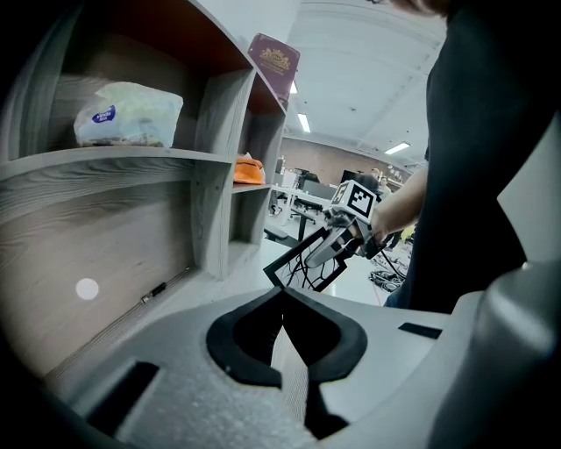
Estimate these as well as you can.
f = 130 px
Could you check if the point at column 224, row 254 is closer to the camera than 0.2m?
No.
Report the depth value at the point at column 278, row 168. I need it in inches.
100.8in.
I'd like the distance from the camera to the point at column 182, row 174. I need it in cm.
26.4cm.
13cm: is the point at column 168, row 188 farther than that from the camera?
Yes.
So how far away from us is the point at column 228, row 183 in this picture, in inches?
10.8in.
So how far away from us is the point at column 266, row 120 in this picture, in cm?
43.2cm.
